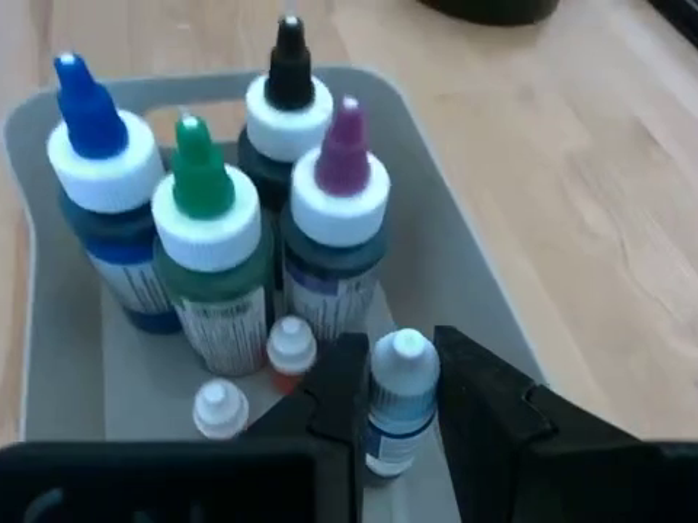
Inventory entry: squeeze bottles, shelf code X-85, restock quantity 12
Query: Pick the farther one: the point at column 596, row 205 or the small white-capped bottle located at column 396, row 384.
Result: point at column 596, row 205
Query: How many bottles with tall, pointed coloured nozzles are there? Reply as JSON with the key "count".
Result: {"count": 4}
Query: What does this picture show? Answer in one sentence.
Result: A black gripper is at a small bottle in a tray on a wooden surface, with other bottles standing in the tray.
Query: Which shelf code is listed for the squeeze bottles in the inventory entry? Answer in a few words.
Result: Shelf code X-85
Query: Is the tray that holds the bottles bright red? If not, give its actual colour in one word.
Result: Grey
